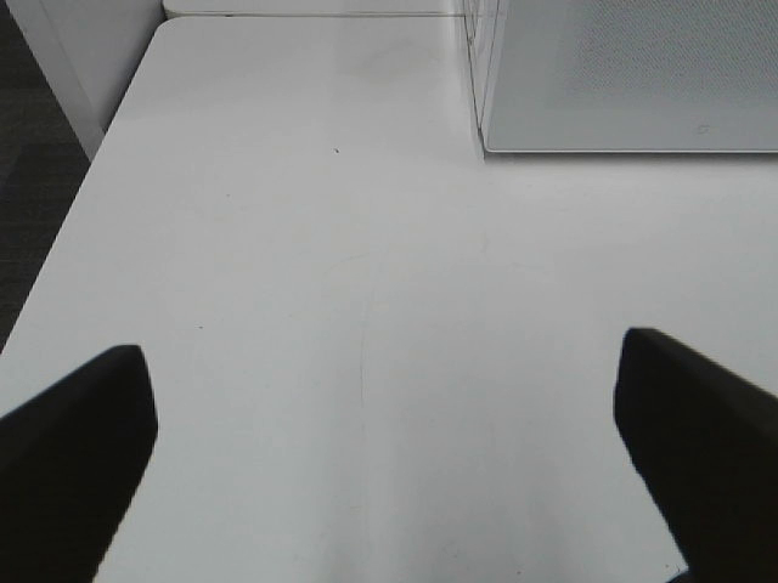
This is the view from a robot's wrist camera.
the microwave @ (576, 75) left or right of hand: right
range to the microwave @ (576, 75): 45.7 centimetres
the microwave @ (576, 75) above/below tool axis (wrist cam): 4.4 centimetres up
